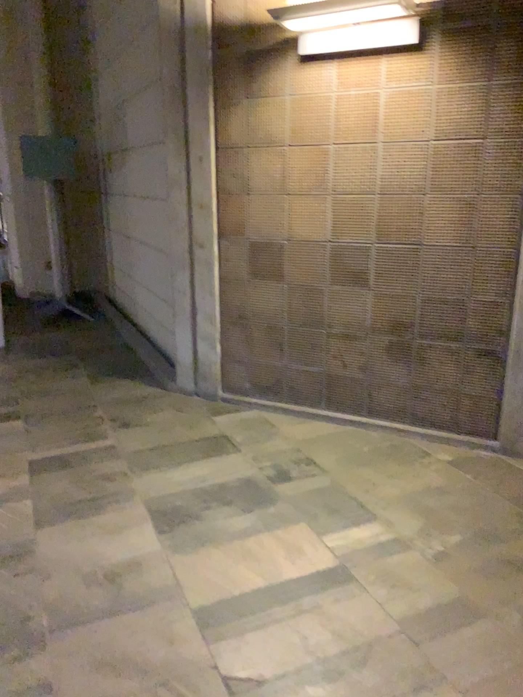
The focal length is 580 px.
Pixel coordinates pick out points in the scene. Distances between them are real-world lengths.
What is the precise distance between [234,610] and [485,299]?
1915 mm

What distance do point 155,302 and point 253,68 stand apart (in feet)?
7.00

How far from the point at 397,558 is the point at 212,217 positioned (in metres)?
2.17

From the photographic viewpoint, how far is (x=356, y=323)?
3.25m

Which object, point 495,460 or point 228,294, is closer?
point 495,460

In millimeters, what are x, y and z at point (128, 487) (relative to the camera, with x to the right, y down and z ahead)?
(-622, 689, 2723)

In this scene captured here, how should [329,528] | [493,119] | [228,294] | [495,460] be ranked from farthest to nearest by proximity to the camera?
[228,294] → [495,460] → [493,119] → [329,528]

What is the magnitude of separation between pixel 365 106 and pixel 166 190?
1878 mm

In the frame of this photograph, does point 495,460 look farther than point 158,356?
No

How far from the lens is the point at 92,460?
298 centimetres

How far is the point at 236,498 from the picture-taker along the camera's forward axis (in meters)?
2.64

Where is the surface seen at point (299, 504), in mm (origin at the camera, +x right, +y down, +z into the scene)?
(176, 731, 2600)

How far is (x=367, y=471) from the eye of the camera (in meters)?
2.88

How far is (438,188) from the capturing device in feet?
9.47

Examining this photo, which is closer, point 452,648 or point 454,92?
point 452,648

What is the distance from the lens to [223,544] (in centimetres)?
231

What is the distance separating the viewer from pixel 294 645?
1.80m

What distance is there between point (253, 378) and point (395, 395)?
2.94 feet

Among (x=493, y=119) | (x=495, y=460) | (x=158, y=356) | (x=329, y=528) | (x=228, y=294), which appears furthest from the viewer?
(x=158, y=356)

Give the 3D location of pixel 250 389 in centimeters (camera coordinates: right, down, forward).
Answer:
(-6, 31, 368)

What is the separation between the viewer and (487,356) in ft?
9.78

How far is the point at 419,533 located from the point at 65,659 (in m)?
1.40

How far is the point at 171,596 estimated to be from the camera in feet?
6.59
